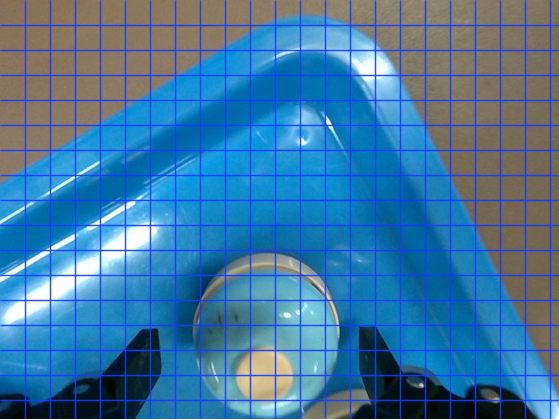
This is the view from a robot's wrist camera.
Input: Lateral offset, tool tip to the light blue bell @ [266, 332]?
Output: Right: 0.5 centimetres.
